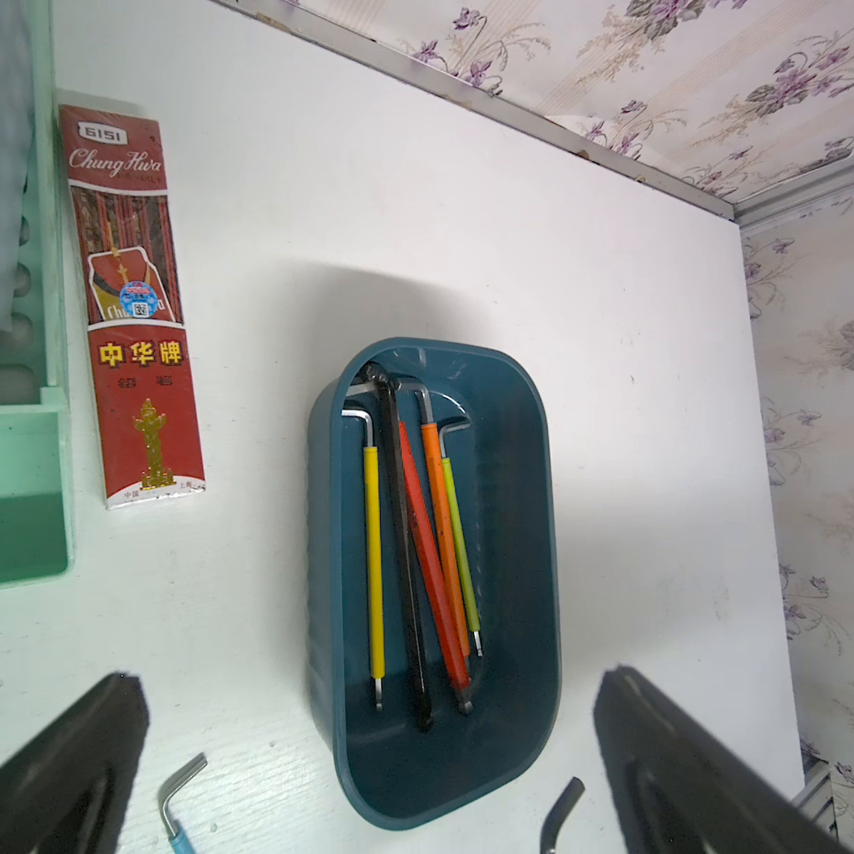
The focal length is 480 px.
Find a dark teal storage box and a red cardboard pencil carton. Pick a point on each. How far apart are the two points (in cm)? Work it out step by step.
Dark teal storage box: at (413, 775), depth: about 27.8 cm
Red cardboard pencil carton: at (114, 152), depth: about 25.3 cm
Gap in the image plane: about 36.3 cm
Depth gap = 27.8 - 25.3 = 2.5 cm
Total distance = sqrt(gap in the image plane^2 + depth gap^2) = sqrt(36.3^2 + 2.5^2) = 36.4 cm
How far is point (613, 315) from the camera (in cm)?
49.9
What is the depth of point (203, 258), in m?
0.29
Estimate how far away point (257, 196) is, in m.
0.31
